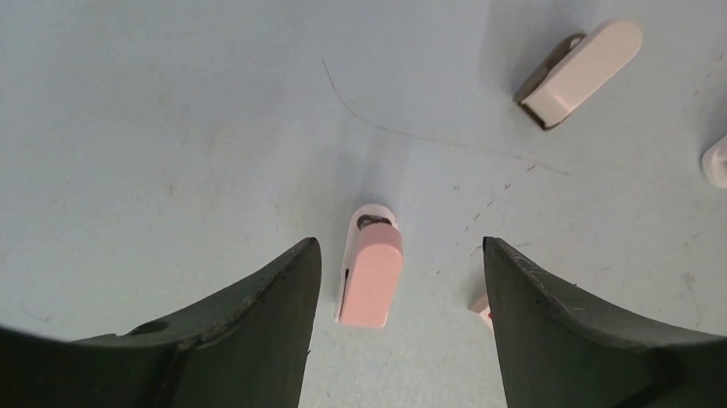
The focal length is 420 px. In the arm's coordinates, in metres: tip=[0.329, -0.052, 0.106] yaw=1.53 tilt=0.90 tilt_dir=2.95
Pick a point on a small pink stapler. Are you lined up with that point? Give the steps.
Small pink stapler: pixel (373, 257)
Spot straight below the gripper: (386, 238)
Gap right in the picture ~ -0.006 m
Gap up in the picture ~ -0.008 m
Picture right, in the arm's axes = (cos(yaw), sin(yaw)) = (cos(1.53), sin(1.53)) = (0.041, 0.999)
Picture up, in the arm's axes = (-sin(yaw), cos(yaw)) = (-0.999, 0.041)
Move = gap right * picture right + gap up * picture up = -0.006 * (0.041, 0.999) + (-0.008) * (-0.999, 0.041) = (0.008, -0.006) m
Target = tip + move = (0.329, -0.052) + (0.008, -0.006) = (0.337, -0.058) m
Length of the move = sqrt(0.008**2 + (-0.006)**2) = 0.010 m
Lined up (within 0.02 m)? 0.010 < 0.02, so yes
